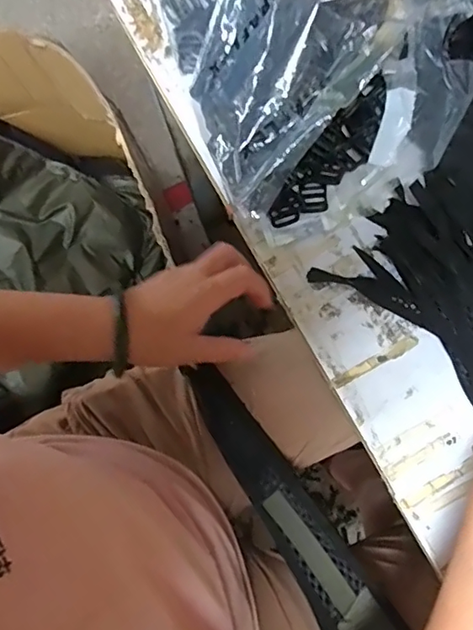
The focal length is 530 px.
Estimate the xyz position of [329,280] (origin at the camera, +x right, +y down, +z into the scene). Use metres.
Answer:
(0.086, -0.031, 0.478)

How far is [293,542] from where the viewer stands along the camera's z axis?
50.2cm

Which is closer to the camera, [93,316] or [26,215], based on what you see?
[93,316]

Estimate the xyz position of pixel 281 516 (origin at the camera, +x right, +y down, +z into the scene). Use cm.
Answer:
(4.5, 19.0, 50.4)

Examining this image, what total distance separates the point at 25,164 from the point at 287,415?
75.6cm

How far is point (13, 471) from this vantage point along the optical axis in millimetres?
272

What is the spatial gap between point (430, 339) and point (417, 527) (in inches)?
6.36

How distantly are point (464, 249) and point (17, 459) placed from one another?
1.180ft

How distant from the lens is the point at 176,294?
412mm

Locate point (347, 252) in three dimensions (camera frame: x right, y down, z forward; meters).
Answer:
(0.104, -0.058, 0.489)

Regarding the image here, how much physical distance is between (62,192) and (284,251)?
0.676 m

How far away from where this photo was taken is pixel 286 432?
1.732 feet

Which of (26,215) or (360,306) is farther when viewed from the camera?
(26,215)

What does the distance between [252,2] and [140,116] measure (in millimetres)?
902

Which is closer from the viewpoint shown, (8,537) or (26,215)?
(8,537)

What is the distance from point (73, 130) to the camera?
3.563ft

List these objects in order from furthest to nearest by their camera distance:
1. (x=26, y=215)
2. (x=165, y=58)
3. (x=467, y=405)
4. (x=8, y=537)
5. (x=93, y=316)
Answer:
1. (x=26, y=215)
2. (x=165, y=58)
3. (x=467, y=405)
4. (x=93, y=316)
5. (x=8, y=537)

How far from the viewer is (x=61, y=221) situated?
103.2 centimetres

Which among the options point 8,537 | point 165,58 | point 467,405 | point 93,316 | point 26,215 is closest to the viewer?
point 8,537

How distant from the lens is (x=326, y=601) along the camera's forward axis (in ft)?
1.600

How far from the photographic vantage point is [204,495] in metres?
0.487

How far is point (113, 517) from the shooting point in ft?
1.057

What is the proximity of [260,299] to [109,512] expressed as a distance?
20.1cm
